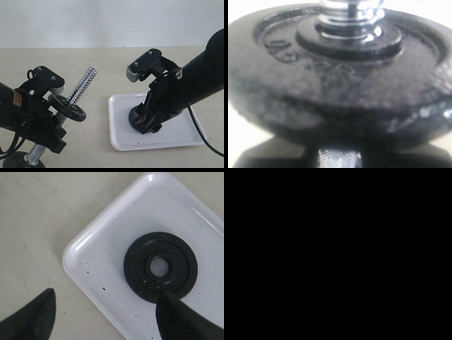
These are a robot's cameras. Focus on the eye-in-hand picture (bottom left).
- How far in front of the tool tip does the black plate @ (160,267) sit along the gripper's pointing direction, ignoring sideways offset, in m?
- 0.118m
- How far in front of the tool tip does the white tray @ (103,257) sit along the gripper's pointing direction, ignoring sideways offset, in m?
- 0.129m
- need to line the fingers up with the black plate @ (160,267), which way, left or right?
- right
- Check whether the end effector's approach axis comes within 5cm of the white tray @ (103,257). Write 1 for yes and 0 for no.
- 1
